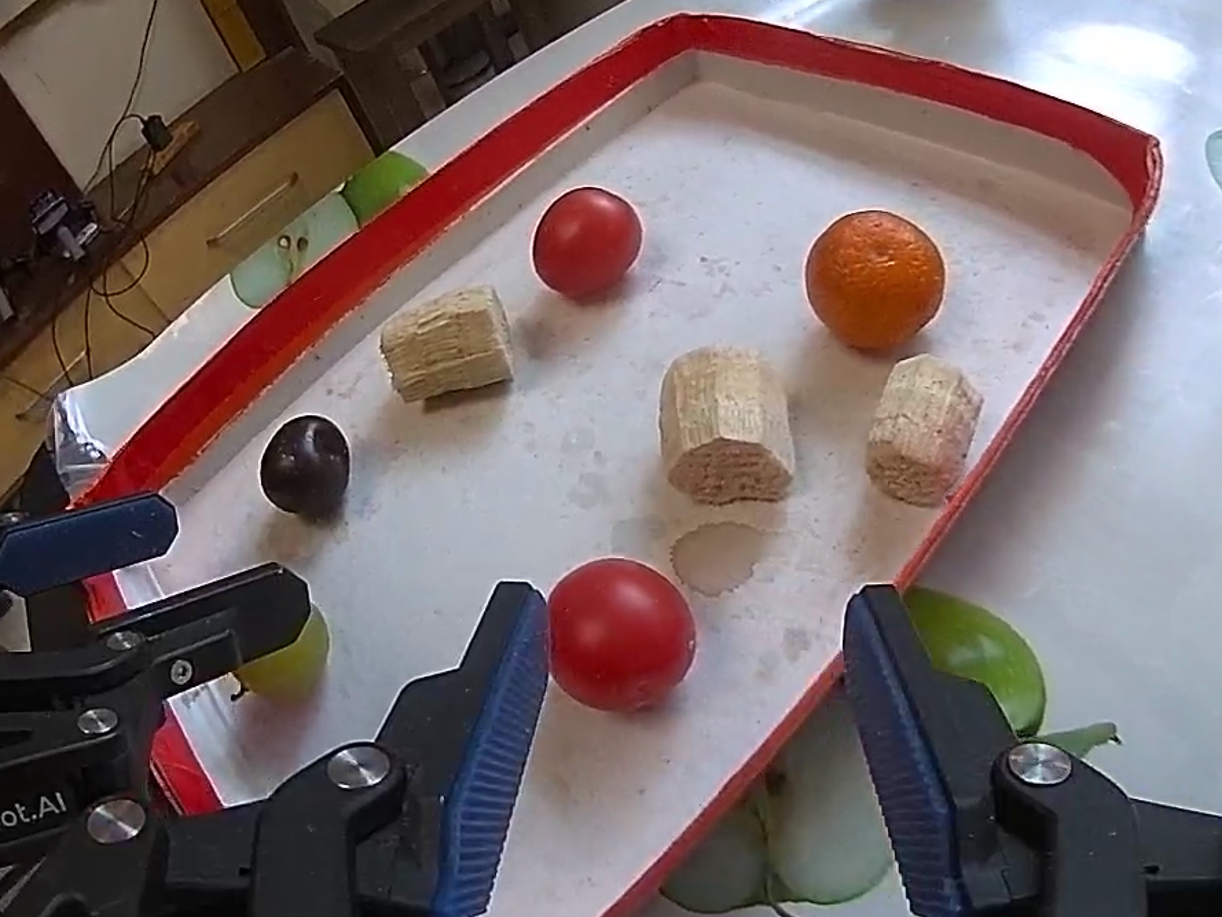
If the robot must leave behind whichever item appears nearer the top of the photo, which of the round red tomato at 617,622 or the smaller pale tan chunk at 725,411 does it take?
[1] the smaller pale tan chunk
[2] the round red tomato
[2]
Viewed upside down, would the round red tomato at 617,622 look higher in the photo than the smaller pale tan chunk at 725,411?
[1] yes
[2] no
[1]
